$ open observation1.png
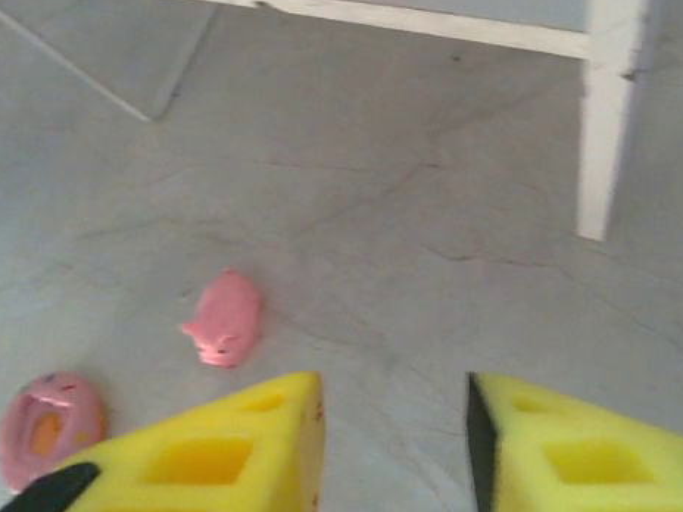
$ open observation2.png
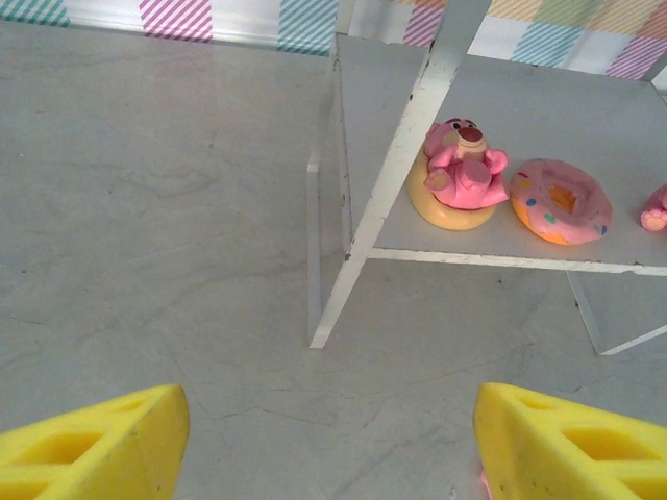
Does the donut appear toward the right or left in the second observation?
right
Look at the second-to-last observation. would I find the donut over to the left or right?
left
